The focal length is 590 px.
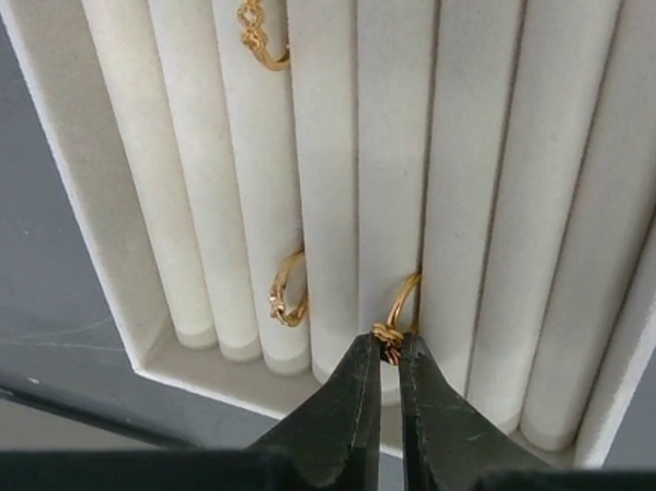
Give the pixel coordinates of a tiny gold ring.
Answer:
(398,309)

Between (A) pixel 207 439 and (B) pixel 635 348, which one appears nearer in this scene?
(B) pixel 635 348

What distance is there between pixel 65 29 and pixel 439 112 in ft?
0.267

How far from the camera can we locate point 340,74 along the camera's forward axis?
11.5 centimetres

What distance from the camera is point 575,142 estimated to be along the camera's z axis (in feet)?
0.334

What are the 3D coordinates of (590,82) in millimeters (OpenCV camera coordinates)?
(44, -27, 95)

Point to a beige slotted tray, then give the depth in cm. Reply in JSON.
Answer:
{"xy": [76, 115], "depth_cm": 13.9}

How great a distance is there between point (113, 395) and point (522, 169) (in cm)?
21.6

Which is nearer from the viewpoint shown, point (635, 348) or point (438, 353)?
point (635, 348)

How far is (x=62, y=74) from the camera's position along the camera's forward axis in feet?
0.439

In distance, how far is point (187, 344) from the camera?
0.600ft

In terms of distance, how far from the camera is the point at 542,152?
0.105m

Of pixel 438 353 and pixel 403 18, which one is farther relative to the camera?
pixel 438 353

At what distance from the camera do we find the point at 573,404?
0.133 metres

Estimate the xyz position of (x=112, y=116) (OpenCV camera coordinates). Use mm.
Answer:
(-50, -30, 146)

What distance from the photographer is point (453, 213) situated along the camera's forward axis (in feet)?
0.395

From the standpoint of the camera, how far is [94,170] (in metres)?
0.148

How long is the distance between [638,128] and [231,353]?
0.126 metres

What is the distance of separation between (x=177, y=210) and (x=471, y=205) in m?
0.077
